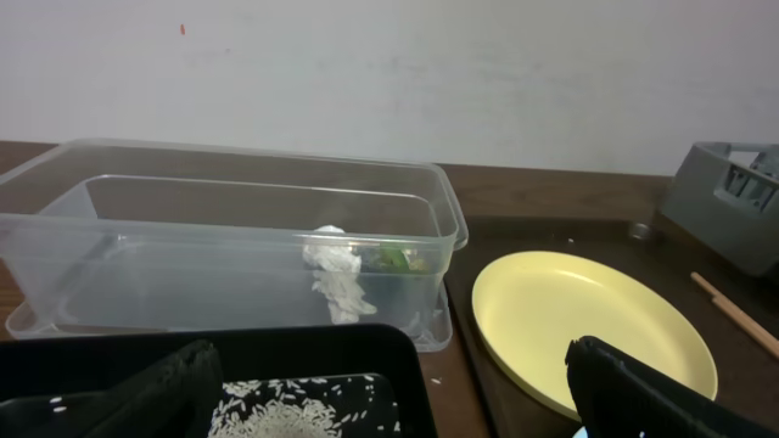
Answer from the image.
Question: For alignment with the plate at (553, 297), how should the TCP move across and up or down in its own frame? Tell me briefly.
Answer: You'd move 149 mm right and 154 mm down.

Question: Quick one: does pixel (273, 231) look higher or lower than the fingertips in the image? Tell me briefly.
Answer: In the image, pixel (273, 231) appears higher than the fingertips.

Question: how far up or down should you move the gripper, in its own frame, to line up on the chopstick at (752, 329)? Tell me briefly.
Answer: It's 172 mm down.

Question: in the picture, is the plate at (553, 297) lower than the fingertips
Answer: No.

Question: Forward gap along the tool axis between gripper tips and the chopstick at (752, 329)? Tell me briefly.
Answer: Estimated 204 mm.

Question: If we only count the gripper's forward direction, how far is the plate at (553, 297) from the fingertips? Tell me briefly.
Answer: Approx. 226 mm.

